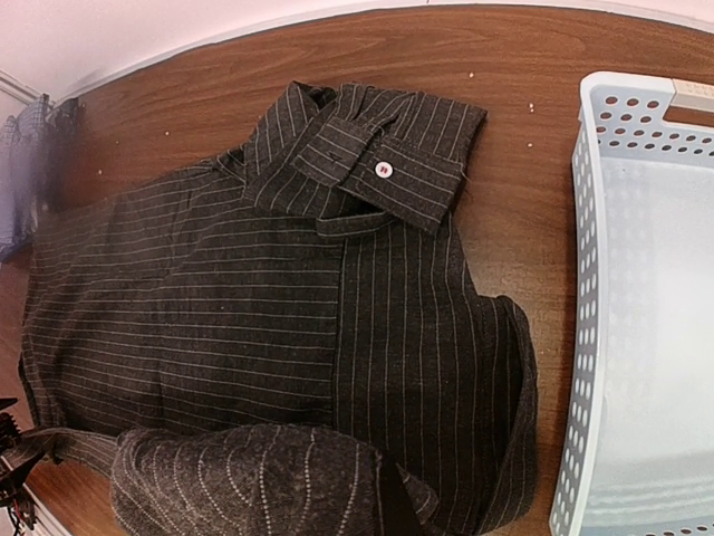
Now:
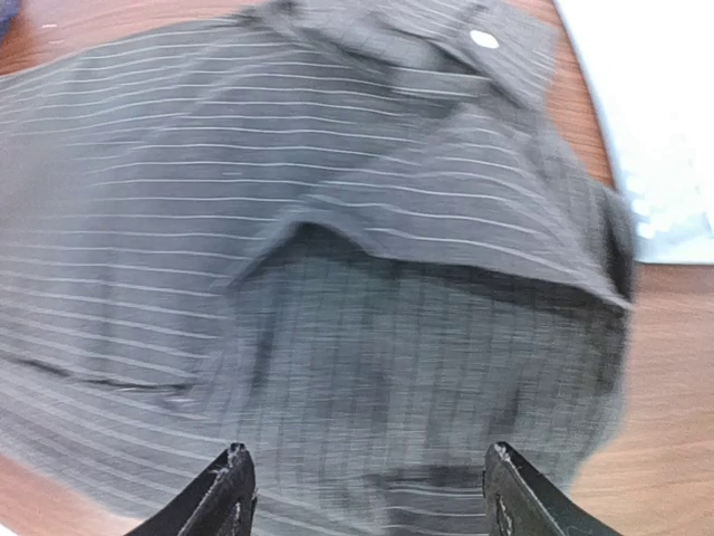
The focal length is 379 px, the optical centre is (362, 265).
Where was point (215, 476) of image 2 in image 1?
on the gripper
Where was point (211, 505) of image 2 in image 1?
on the gripper
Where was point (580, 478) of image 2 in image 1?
out of view
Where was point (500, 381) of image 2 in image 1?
out of view
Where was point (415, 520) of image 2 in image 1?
out of view
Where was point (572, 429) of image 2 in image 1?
out of view
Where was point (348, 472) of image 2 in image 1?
out of view
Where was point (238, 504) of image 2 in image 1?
on the gripper
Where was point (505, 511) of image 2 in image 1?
on the gripper
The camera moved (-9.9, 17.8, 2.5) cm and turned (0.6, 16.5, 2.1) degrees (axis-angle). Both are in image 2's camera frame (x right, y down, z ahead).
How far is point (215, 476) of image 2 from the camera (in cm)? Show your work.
Same point in image 1: it moves with the camera, so can't triangulate
Depth ≈ 7.3 cm
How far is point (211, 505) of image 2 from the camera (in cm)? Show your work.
Same point in image 1: it moves with the camera, so can't triangulate
Depth ≈ 6.5 cm
